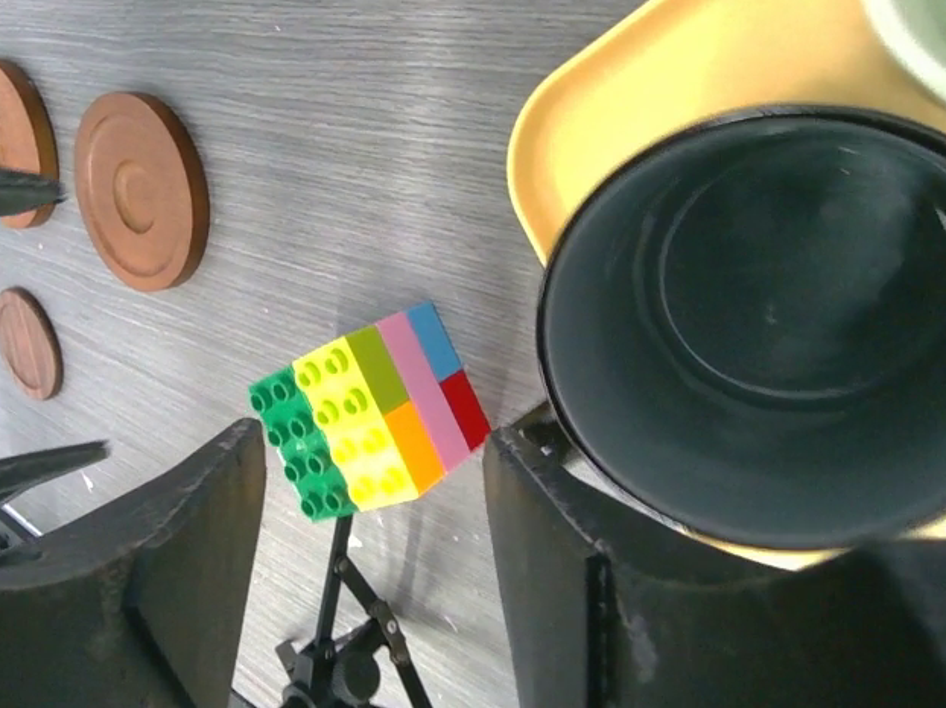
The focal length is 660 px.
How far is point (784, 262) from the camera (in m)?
0.193
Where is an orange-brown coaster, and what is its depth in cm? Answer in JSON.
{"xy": [140, 178], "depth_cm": 35.9}
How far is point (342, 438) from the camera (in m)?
0.250
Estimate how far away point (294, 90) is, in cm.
29.0
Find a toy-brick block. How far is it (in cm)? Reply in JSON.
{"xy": [435, 345], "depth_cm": 27.1}
